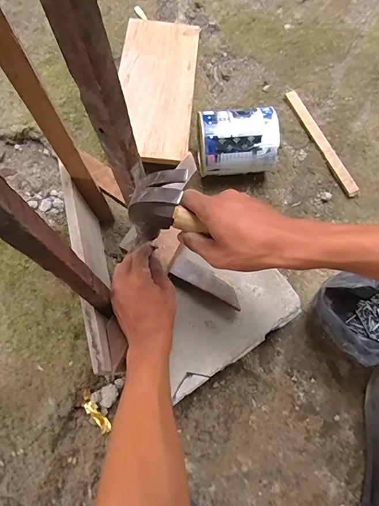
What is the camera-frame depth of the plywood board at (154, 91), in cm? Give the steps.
Opposite edges: (162, 21), (147, 162)
Real span parallel to the image plane ≈ 27.3 cm
Span in pixels = √((162 - 147)² + (162 - 21)²) = 142 px
Focal length ≈ 350 px
Distance = focal length · real span / span in pixels = 350 · 27.3 / 142 = 67.3 cm
